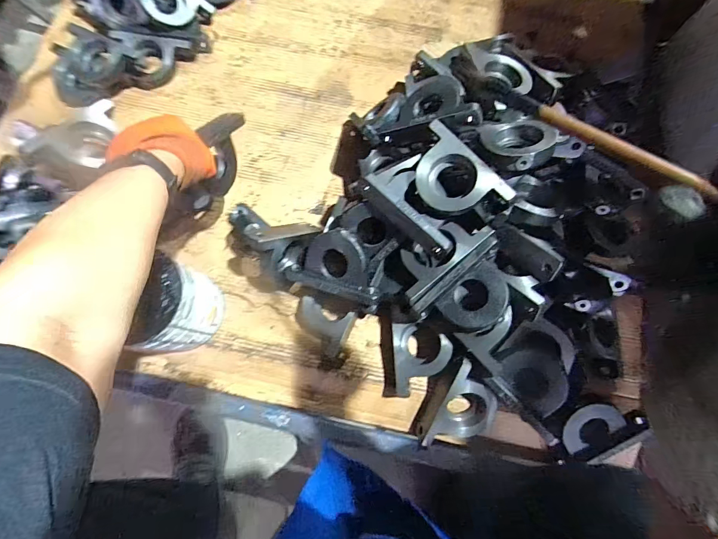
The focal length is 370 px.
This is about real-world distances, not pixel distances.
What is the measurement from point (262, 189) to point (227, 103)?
8.11 inches

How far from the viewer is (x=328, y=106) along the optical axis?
739 mm

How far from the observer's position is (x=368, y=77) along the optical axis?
2.480 feet

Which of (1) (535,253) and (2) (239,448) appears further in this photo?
(2) (239,448)

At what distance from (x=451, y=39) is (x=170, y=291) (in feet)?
2.487

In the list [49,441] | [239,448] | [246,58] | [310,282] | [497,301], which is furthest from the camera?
[246,58]

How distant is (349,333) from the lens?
61.5 cm

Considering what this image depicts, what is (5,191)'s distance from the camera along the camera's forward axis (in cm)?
56.5

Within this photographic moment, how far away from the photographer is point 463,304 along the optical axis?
0.534 m

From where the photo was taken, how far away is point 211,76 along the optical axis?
754 mm

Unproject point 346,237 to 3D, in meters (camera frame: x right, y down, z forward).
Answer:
(-0.019, -0.047, 0.541)

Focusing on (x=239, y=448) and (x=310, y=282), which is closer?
(x=310, y=282)

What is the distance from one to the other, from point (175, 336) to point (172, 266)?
0.100 m

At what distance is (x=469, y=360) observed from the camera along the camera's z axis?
537 millimetres

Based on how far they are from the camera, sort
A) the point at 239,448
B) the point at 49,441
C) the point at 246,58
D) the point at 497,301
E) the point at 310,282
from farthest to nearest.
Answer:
1. the point at 246,58
2. the point at 239,448
3. the point at 310,282
4. the point at 497,301
5. the point at 49,441

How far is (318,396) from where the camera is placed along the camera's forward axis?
2.011ft

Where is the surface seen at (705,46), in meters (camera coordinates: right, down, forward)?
(0.710, -0.457, 0.758)

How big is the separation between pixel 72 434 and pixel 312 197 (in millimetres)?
557

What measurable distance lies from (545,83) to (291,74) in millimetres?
478

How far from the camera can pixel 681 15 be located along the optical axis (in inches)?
34.76

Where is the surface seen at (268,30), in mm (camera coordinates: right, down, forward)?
(-191, -506, 781)

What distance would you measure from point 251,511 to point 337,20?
99.5cm
